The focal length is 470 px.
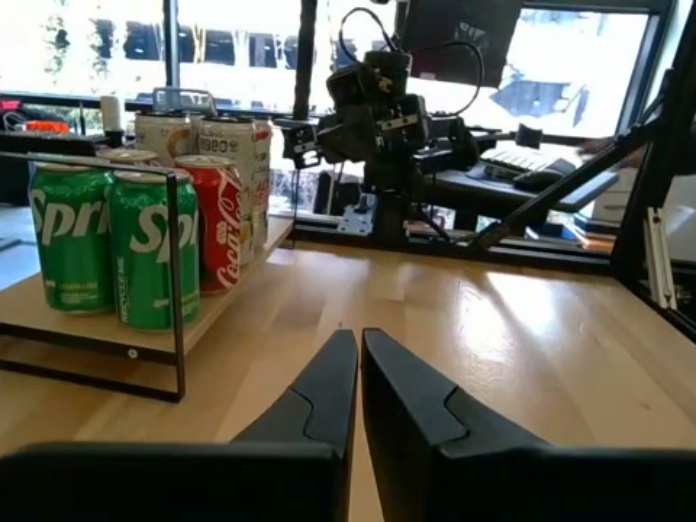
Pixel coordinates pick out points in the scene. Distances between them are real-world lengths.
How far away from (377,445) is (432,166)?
739 millimetres

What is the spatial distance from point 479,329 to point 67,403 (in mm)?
405

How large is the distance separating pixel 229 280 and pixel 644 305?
552 mm

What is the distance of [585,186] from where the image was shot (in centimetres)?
77.5

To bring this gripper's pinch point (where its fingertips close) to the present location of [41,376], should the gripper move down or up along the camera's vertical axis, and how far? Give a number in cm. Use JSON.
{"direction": "down", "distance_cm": 7.5}

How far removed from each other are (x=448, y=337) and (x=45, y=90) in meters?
3.86

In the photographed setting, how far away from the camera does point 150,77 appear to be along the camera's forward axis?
3.29m

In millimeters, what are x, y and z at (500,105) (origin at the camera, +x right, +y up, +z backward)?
(1064, 1093, -3391)

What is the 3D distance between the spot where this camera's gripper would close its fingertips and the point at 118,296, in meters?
0.30

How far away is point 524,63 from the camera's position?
3291mm

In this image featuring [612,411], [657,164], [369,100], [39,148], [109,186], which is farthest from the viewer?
[39,148]

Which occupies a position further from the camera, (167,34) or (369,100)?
(167,34)

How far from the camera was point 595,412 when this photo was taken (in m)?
0.41

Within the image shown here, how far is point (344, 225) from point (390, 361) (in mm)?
703

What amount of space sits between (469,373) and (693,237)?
3.42 meters

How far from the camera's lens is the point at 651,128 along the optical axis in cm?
67.1

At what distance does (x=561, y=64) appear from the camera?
3.30 meters

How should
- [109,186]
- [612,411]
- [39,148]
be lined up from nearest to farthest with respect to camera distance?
[109,186] → [612,411] → [39,148]

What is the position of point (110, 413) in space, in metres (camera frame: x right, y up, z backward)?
(-0.176, -0.114, -0.332)

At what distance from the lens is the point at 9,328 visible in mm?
349

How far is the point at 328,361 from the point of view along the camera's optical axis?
86 mm

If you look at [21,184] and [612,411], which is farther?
[21,184]

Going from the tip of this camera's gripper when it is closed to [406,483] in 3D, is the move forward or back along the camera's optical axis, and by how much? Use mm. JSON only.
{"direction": "back", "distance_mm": 40}

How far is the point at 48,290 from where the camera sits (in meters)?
0.36

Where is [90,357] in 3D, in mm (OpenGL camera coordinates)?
(-229, -86, -397)

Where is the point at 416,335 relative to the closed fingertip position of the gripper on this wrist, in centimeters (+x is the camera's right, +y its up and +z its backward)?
(7.0, -5.9, -39.1)
